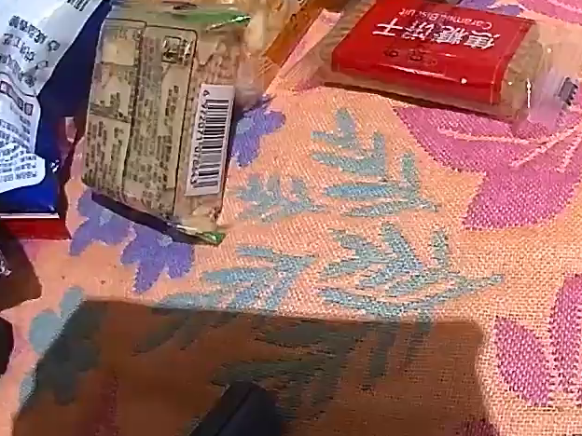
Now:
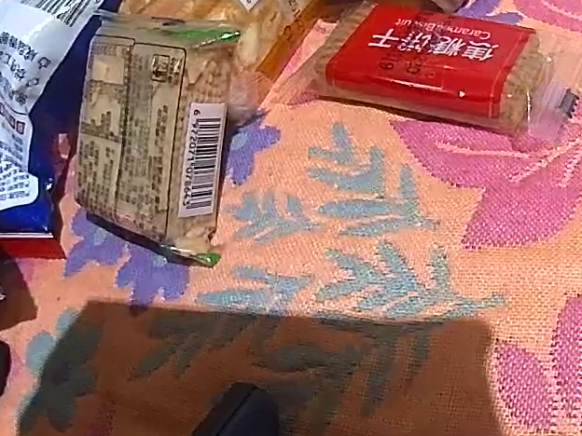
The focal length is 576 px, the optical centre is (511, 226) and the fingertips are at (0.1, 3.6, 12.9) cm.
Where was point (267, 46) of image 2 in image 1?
[273, 33]
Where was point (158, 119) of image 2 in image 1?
[168, 99]
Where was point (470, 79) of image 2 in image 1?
[472, 67]
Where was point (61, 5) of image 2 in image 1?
out of view
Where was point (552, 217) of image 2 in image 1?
[550, 200]
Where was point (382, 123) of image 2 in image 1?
[386, 109]
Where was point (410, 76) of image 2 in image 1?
[414, 64]
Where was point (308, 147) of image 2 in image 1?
[313, 132]
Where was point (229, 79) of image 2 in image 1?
[238, 63]
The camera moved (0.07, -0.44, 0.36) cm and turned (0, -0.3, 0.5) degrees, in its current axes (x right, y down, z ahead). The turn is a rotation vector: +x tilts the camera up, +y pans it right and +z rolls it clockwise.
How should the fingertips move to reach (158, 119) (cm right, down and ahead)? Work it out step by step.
Same point in image 1: (168, 99)
Lens distortion: too large to triangulate
Estimated depth ≈ 11.5 cm
Right of the camera ≈ -8.3 cm
Down from the camera ≈ -2.5 cm
Offset = (right, down, depth) - fingertips = (-8.3, -2.5, 11.5) - (0.1, 3.6, 12.9) = (-8.4, -6.1, -1.4) cm
Between the fingers? no
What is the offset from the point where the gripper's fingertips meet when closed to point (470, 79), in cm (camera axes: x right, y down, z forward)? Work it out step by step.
Same point in image 1: (472, 67)
Lens distortion: too large to triangulate
Estimated depth ≈ 14.9 cm
Right of the camera = (x - centre x) * depth / focal length = (470 - 511) * 14.9 / 576 = -1.1 cm
Down from the camera = (y - centre y) * depth / focal length = (79 - 226) * 14.9 / 576 = -3.8 cm
Offset = (right, down, depth) - fingertips = (-1.1, -3.8, 14.9) - (0.1, 3.6, 12.9) = (-1.2, -7.4, 2.0) cm
Between the fingers? no
